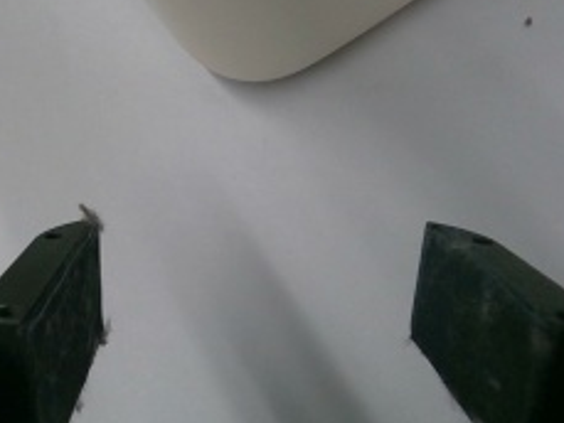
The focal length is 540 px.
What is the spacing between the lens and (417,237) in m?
0.168

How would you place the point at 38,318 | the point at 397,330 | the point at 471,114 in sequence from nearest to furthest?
1. the point at 38,318
2. the point at 397,330
3. the point at 471,114

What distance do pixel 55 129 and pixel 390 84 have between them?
12.6cm

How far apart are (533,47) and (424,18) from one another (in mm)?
36

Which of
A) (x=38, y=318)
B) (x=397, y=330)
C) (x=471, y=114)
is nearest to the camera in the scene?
(x=38, y=318)

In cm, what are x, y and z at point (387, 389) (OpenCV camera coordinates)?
(2.9, 5.0, 15.4)

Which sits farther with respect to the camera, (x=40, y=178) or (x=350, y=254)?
(x=40, y=178)

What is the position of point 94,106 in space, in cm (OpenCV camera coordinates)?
(-7.3, -4.1, 20.2)

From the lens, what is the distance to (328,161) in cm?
18.1

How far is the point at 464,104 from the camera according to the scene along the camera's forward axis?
0.181 metres

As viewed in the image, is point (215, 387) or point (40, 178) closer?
point (215, 387)

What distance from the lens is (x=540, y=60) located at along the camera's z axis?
0.599 ft

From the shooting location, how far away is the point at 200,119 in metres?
0.193

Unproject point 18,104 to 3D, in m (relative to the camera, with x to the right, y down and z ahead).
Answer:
(-0.108, -0.044, 0.207)

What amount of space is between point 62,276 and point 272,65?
5.39 inches

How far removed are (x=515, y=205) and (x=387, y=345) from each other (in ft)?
0.184

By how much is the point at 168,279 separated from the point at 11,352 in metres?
0.111

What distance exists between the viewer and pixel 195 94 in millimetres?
198

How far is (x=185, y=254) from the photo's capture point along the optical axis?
0.576 feet

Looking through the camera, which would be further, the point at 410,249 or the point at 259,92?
the point at 259,92

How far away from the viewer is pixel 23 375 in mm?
63

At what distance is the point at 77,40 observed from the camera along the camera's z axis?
21.5cm

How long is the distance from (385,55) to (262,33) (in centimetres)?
4.6
